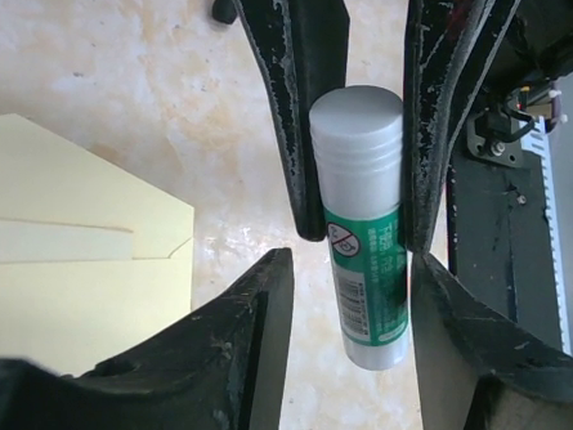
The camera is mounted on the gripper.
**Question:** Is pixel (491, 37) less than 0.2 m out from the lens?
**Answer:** yes

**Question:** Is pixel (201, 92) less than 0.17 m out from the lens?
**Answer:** no

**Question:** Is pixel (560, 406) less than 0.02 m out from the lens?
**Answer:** no

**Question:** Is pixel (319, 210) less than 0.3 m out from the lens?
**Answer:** yes

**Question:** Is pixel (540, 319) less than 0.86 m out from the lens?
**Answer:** yes

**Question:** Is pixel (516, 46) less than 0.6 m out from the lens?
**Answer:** yes

